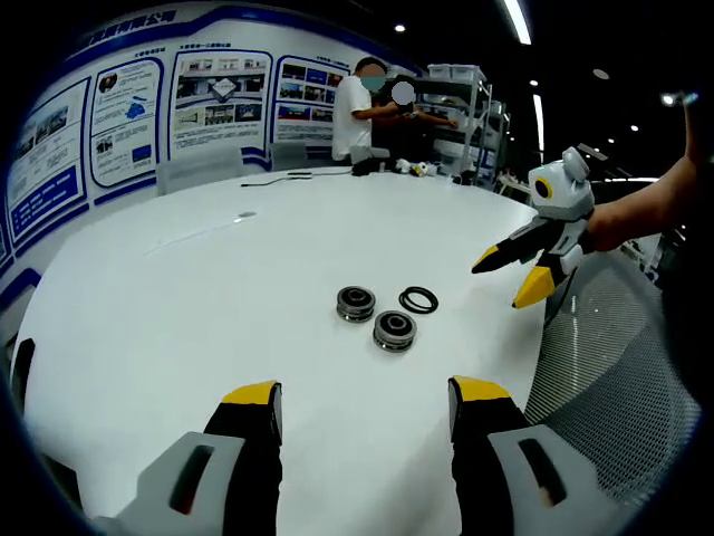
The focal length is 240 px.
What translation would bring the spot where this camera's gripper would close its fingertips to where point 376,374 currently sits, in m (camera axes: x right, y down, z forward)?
(0.010, 0.030, 0.080)

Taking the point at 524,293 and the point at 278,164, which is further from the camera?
the point at 278,164

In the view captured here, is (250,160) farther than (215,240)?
Yes

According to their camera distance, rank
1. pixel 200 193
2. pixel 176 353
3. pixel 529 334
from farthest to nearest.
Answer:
pixel 200 193, pixel 529 334, pixel 176 353

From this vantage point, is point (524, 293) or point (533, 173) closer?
point (524, 293)

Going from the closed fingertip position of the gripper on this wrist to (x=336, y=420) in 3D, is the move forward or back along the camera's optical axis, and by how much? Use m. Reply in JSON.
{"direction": "forward", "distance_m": 0.039}

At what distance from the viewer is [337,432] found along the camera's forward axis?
0.15 meters

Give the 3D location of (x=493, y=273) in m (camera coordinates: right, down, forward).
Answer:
(0.236, -0.001, 0.376)

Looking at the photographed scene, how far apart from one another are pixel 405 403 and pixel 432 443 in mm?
42

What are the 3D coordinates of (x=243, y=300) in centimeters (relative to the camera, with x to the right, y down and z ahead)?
(-14.0, 3.2, 25.6)

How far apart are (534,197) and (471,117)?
7.208 ft

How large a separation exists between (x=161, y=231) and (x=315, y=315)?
0.46 m

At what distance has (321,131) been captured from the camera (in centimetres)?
230.8

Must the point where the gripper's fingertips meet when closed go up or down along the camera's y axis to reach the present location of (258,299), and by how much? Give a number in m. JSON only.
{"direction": "up", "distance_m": 0.028}

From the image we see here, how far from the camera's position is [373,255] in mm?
383

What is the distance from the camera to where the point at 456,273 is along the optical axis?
36.1 centimetres

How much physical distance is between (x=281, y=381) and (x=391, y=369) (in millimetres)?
97

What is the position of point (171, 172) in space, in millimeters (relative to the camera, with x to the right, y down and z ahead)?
(-790, -420, 676)

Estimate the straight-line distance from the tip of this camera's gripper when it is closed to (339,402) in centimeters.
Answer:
7.1

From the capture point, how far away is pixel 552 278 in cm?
16.8

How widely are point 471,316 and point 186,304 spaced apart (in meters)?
0.36

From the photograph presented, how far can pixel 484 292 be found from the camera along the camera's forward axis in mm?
324

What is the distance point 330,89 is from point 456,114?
1.42m

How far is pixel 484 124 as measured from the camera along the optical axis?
85.73 inches

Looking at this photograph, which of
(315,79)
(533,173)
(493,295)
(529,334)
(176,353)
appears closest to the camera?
(176,353)

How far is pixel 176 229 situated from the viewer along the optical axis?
0.41 m

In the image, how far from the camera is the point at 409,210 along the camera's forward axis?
2.086 feet
